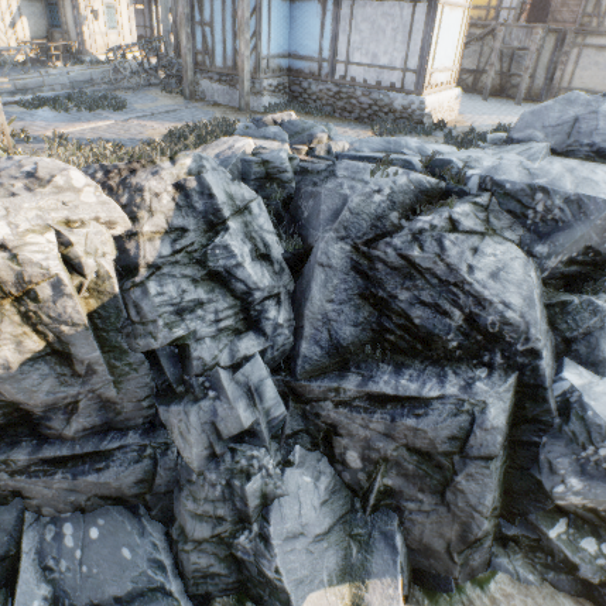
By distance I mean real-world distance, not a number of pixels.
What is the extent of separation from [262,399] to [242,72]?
10.4 m

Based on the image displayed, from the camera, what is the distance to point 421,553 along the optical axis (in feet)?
33.1

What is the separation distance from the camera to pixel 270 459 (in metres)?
8.99

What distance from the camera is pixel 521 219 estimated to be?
9.33 metres

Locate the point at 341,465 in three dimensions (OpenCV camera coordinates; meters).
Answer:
(0.77, 3.25, 9.64)

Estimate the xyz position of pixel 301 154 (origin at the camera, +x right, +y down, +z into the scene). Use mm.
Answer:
(-37, -3547, 10386)

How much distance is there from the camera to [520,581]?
10765 mm

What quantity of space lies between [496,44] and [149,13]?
20176 millimetres

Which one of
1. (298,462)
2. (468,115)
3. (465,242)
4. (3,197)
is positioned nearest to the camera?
(3,197)

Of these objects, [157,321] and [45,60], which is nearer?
[157,321]

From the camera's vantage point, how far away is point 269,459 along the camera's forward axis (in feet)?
29.3

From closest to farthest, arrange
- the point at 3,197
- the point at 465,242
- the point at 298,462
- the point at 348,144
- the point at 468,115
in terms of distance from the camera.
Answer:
the point at 3,197
the point at 465,242
the point at 298,462
the point at 348,144
the point at 468,115

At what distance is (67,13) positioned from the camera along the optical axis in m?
21.0

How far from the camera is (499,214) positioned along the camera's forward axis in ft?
30.3

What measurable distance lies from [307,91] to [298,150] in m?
5.62

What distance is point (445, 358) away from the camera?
9440mm

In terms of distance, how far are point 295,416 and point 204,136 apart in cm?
646

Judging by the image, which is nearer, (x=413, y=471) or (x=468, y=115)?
(x=413, y=471)

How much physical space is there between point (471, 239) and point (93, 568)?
957cm

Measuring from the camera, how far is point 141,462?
8.69 meters

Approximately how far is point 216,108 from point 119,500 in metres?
11.7

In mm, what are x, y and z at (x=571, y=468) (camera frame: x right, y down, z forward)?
(5463, 3300, 9673)

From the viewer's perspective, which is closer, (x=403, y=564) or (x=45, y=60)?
(x=403, y=564)
